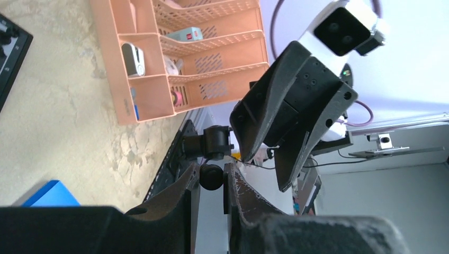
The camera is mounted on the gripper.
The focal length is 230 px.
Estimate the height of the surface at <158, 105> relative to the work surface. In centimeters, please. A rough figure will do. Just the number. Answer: 6
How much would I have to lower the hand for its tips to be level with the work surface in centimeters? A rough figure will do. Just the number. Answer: 27
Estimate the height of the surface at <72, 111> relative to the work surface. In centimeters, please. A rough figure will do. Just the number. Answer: 0
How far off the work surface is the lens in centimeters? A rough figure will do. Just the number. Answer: 32
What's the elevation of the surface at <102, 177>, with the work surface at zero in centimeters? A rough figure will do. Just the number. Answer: 0
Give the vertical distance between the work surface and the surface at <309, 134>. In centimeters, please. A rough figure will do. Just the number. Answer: 33
